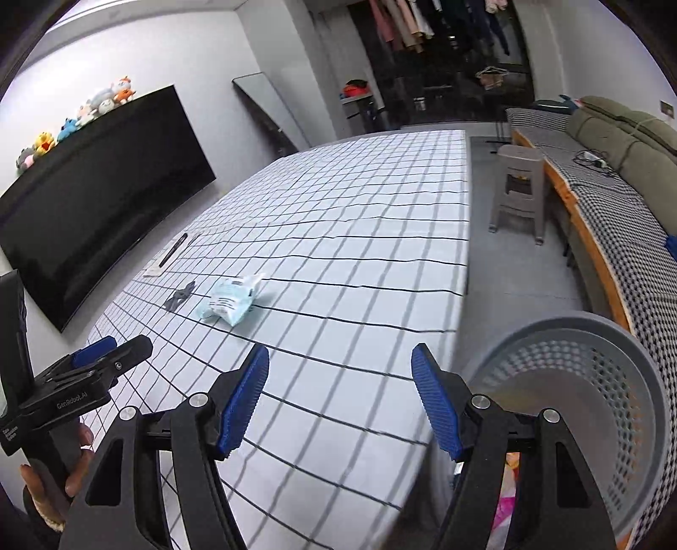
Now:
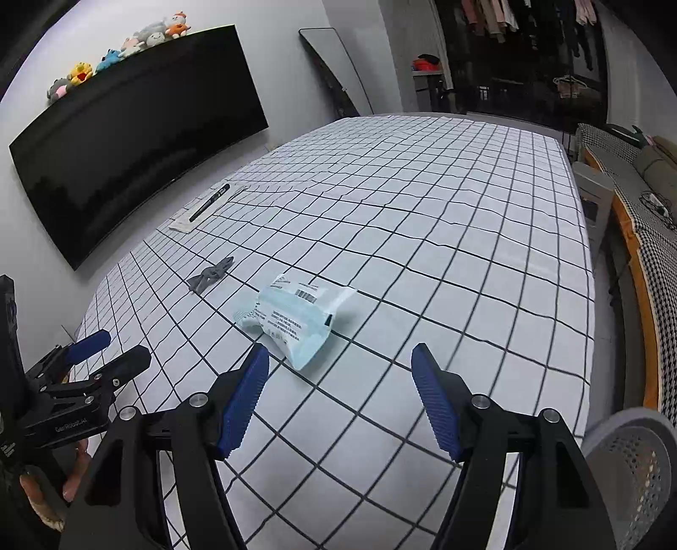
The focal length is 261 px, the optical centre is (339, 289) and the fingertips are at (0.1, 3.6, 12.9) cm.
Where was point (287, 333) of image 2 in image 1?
[227, 306]
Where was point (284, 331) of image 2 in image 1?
[225, 306]
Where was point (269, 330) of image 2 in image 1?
[217, 309]
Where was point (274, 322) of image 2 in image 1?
[220, 303]
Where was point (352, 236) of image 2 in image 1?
[276, 248]
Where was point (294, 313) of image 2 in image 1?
[231, 295]
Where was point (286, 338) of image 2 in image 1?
[227, 310]
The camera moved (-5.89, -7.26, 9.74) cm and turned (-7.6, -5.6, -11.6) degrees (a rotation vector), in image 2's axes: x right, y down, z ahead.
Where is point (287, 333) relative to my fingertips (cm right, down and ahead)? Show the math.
In image 1: (227, 306)
Lens distortion: small
With the camera's turn undone = (227, 306) rotated by (7.6, 5.6, 11.6) degrees = (258, 252)
Disparity in y = 252 - 333 = -81 px
Pixels from centre = 252 - 289 = -37 px
Depth = (focal length * move down - pixels from centre * move ahead) / disparity = (261 * (-7.26) - (-37) * 9.74) / (-81) = (-1894.86 - (-360.38)) / (-81) = -1534.48 / (-81) = 18.9 cm
Right of the camera = (x - centre x) * depth / focal length = (287 - 339) * 18.9 / 261 = -3.8 cm
Down from the camera = (y - centre y) * depth / focal length = (333 - 289) * 18.9 / 261 = 3.2 cm
Offset = (right, down, depth) - fingertips = (-3.8, 3.2, 18.9) - (0.1, 3.6, 12.9) = (-3.9, -0.4, 6.0) cm
Between the fingers? no
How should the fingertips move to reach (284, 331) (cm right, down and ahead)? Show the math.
In image 1: (225, 306)
Lens distortion: small
With the camera's turn undone = (225, 306) rotated by (7.6, 5.6, 11.6) degrees = (256, 251)
Disparity in y = 251 - 331 = -80 px
Pixels from centre = 251 - 289 = -38 px
Depth = (focal length * move down - pixels from centre * move ahead) / disparity = (261 * (-7.26) - (-38) * 9.74) / (-80) = (-1894.86 - (-370.12)) / (-80) = -1524.74 / (-80) = 19.1 cm
Right of the camera: about -4.1 cm
Down from the camera: about 3.2 cm
Offset = (right, down, depth) - fingertips = (-4.1, 3.2, 19.1) - (0.1, 3.6, 12.9) = (-4.2, -0.4, 6.2) cm
Between the fingers? no
